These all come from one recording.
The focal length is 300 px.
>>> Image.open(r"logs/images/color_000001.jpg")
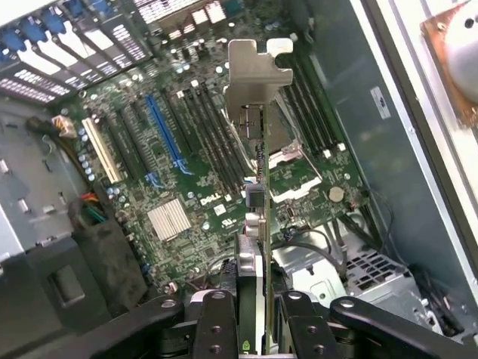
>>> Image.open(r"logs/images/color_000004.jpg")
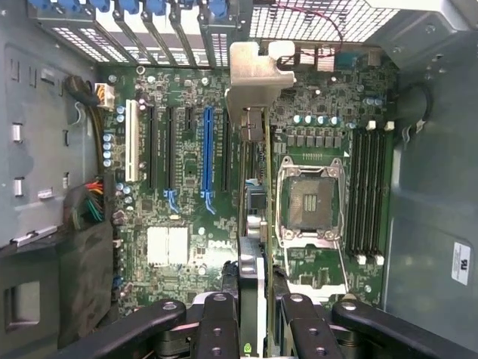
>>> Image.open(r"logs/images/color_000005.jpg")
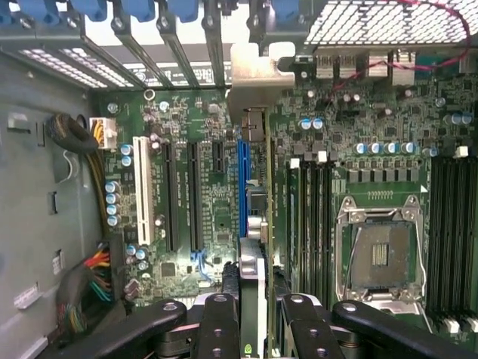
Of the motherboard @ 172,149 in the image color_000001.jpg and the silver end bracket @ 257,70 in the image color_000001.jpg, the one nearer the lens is the silver end bracket.
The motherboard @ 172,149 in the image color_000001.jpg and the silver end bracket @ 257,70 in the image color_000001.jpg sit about 0.261 metres from each other.
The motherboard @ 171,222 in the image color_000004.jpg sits 0.332 metres from the camera.
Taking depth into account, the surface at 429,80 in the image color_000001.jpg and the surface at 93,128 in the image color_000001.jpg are 0.451 metres apart.
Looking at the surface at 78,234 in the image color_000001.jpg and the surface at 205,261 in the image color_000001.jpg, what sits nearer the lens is the surface at 78,234 in the image color_000001.jpg.
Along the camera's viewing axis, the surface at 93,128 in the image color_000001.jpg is 0.366 metres out.
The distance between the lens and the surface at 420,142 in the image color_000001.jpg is 0.239 metres.
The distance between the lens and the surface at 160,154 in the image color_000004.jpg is 0.327 metres.
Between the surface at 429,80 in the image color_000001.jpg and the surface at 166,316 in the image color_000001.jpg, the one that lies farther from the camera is the surface at 429,80 in the image color_000001.jpg.
